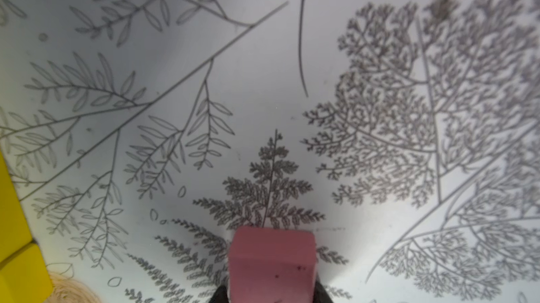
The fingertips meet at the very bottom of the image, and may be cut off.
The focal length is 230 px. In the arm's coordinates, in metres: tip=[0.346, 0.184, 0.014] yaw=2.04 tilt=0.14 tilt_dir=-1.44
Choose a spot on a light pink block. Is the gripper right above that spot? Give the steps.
Light pink block: at (272, 257)
Spot straight below the gripper: (269, 297)
Offset right in the picture: about 0.002 m
Offset up in the picture: about 0.029 m
Picture right, in the arm's axes = (cos(yaw), sin(yaw)) = (cos(2.04), sin(2.04)) = (-0.452, 0.892)
Picture up, in the arm's axes = (-sin(yaw), cos(yaw)) = (-0.892, -0.452)
Move = offset right * picture right + offset up * picture up = 0.002 * (-0.452, 0.892) + 0.029 * (-0.892, -0.452) = (-0.027, -0.011) m
New position = tip + move = (0.346, 0.184) + (-0.027, -0.011) = (0.319, 0.173) m
Length of the move = sqrt((-0.027)^2 + (-0.011)^2) = 0.029 m
Lined up (within 0.02 m)? 0.029 >= 0.02, so no
